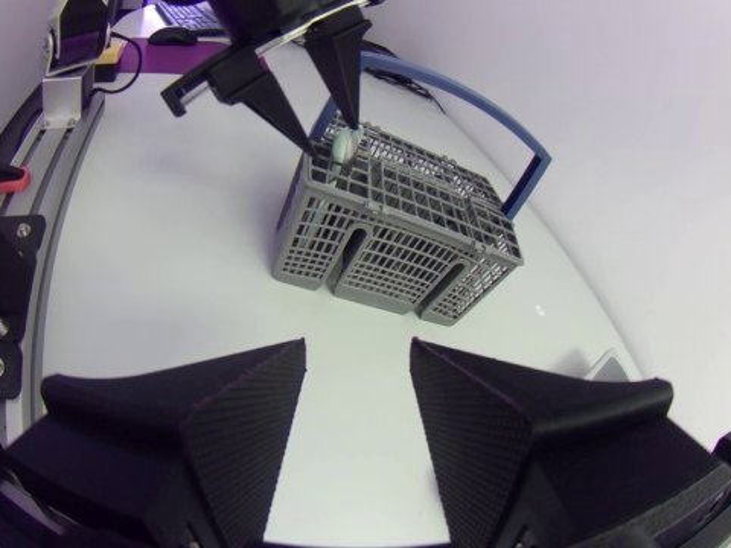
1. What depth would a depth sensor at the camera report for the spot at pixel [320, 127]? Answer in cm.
27.6 centimetres, roughly.
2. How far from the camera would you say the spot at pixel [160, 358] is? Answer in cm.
Roughly 22.9 centimetres.
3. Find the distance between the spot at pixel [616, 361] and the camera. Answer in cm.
It's roughly 40.4 centimetres from the lens.
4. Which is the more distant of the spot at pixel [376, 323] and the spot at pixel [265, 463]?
I'd go with the spot at pixel [376, 323].
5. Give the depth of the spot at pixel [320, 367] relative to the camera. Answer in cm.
Estimated at 28.8 centimetres.
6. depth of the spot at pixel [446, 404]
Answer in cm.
Somewhere near 9.6 centimetres.
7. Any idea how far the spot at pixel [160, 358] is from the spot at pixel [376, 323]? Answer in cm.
Somewhere around 20.7 centimetres.
